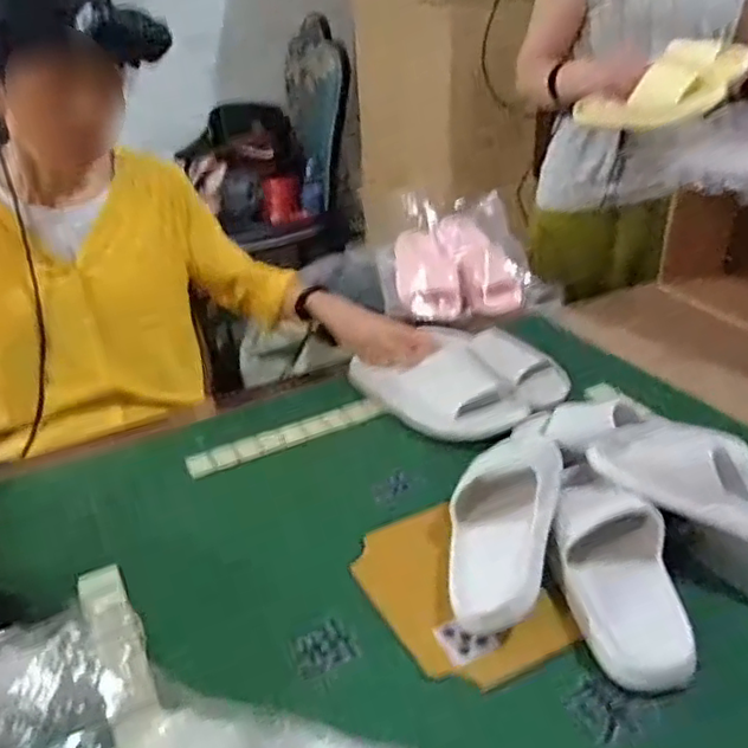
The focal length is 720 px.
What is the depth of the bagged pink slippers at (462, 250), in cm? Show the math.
Opposite edges: (375, 257), (526, 257)
Physical span across the view ≈ 26.9 cm
Apparent span = 526 − 375 = 151 px
Distance from the camera = focal length × physical span ÷ apparent span = 720 × 26.9 ÷ 151 = 128.3 cm
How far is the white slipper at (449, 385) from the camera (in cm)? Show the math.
Opposite edges: (349, 366), (529, 414)
Physical span across the view ≈ 24.9 cm
Apparent span = √((529 − 349)² + (414 − 366)²) = 186 px
Distance from the camera = focal length × physical span ÷ apparent span = 720 × 24.9 ÷ 186 = 96.4 cm
